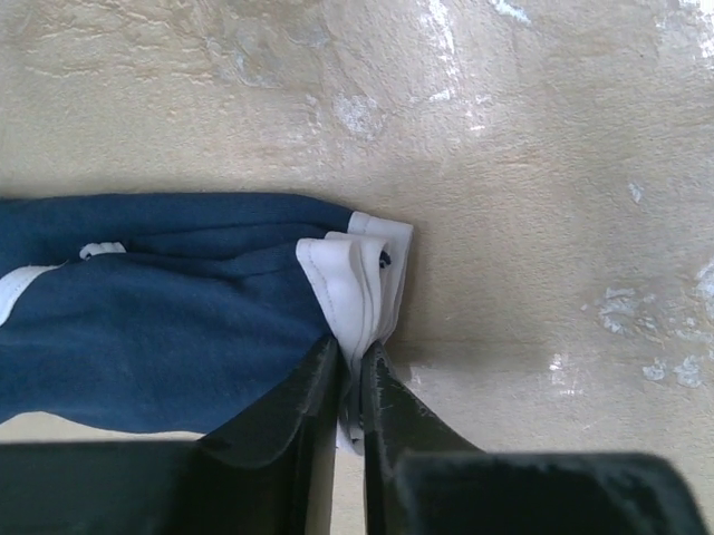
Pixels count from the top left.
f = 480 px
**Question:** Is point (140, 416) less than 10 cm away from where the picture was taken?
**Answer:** No

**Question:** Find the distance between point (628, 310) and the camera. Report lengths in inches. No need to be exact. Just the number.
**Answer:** 5

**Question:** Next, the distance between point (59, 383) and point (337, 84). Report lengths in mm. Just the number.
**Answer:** 141

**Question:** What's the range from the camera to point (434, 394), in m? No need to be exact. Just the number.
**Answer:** 0.15

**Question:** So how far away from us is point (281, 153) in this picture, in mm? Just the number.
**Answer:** 141

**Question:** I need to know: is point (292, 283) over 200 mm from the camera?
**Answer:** No

